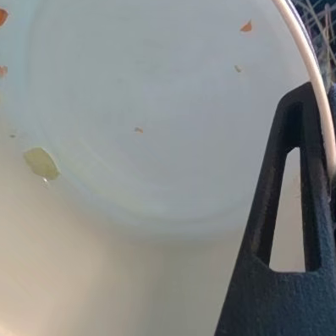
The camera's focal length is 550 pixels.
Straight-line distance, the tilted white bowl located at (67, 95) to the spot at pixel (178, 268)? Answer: Taking depth into account, the tilted white bowl located at (67, 95) and the spot at pixel (178, 268) are 6.7 centimetres apart.
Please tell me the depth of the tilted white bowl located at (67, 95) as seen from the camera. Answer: The depth of the tilted white bowl located at (67, 95) is 18.1 centimetres.
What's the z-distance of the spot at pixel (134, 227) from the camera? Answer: The camera depth at the spot at pixel (134, 227) is 19.7 centimetres.
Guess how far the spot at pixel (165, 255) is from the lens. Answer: The spot at pixel (165, 255) lies at roughly 19.1 centimetres from the camera.
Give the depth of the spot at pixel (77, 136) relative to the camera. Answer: The spot at pixel (77, 136) has a depth from the camera of 18.8 centimetres.
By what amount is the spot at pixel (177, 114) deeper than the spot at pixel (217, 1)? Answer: Subtracting the depth of the spot at pixel (217, 1) from that of the spot at pixel (177, 114) gives 3.1 centimetres.
